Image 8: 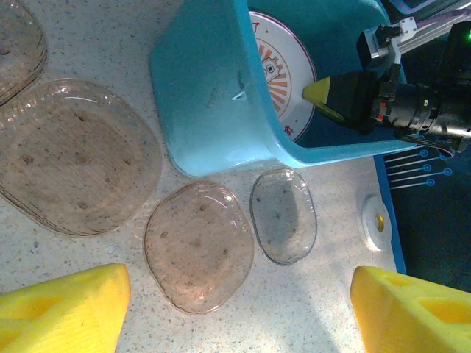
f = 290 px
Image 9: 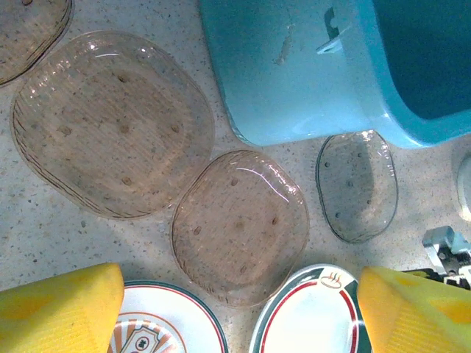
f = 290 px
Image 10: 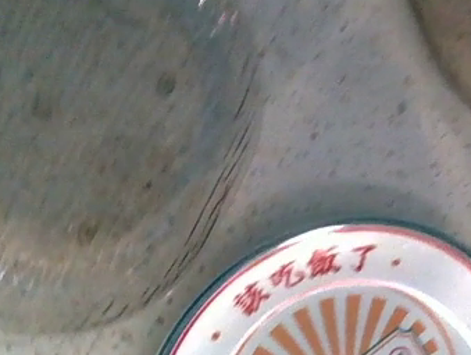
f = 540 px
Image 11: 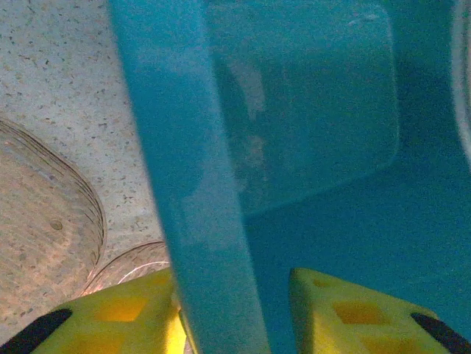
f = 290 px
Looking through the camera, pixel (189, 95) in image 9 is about 0.265 meters away.
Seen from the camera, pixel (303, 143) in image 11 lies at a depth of 0.275 meters.
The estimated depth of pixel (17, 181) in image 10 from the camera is 0.203 meters.
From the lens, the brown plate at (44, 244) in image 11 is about 0.196 meters away.
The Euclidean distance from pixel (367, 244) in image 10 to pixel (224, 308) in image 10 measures 0.064 meters.
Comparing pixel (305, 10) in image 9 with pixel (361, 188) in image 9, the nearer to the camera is pixel (305, 10) in image 9.
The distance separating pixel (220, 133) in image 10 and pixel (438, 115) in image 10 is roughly 0.097 meters.
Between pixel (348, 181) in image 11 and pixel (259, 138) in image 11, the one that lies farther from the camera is pixel (348, 181) in image 11.
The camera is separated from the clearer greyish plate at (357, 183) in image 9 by 0.383 meters.
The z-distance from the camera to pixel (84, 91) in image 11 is 0.201 meters.
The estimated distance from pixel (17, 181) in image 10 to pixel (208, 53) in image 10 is 0.084 meters.
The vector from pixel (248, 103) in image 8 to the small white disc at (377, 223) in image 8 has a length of 0.561 meters.
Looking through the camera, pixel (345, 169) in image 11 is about 0.296 meters away.
